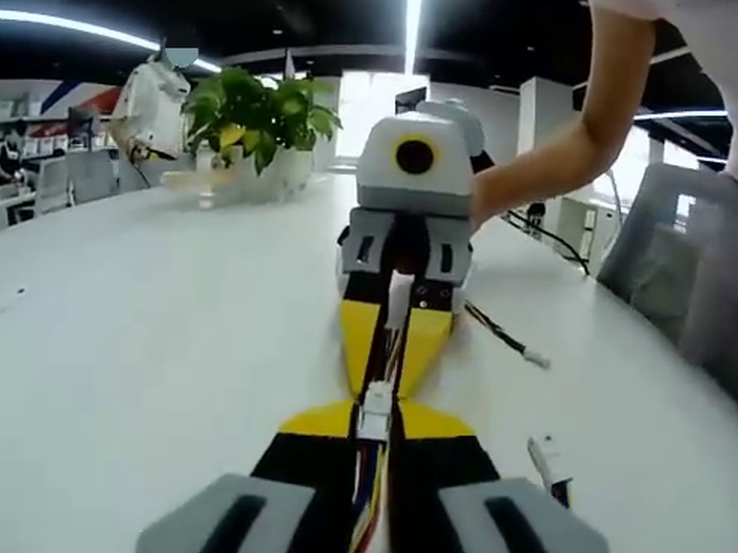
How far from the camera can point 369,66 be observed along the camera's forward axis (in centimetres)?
454.2

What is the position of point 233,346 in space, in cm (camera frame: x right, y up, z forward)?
(-7.7, -4.0, 16.7)

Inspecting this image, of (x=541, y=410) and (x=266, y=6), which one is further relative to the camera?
(x=266, y=6)

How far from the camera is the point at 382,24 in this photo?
3210 millimetres

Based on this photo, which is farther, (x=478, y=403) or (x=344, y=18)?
(x=344, y=18)

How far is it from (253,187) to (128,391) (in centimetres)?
57.7

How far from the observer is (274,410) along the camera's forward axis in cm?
12.4

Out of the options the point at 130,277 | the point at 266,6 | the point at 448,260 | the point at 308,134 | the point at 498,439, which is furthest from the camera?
the point at 266,6

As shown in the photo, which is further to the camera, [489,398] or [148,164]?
[148,164]

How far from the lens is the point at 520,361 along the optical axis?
0.546ft

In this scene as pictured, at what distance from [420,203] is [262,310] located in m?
0.129

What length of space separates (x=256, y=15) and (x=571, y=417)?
459.1 centimetres

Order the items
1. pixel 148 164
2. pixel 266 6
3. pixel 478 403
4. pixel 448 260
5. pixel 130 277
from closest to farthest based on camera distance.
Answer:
pixel 478 403, pixel 448 260, pixel 130 277, pixel 148 164, pixel 266 6

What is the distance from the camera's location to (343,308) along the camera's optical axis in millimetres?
157

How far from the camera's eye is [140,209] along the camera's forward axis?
57.0 cm

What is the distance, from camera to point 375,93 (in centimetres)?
477.6

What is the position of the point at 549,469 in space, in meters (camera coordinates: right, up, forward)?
(0.069, -0.077, 0.093)

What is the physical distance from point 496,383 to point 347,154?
5362 mm

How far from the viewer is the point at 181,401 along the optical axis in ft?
0.387

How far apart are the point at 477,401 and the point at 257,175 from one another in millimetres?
609

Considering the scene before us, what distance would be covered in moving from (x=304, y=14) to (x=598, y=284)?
171.74 inches

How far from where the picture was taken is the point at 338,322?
0.203 metres

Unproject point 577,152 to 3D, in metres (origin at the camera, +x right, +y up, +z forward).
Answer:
(0.239, 0.139, 0.285)
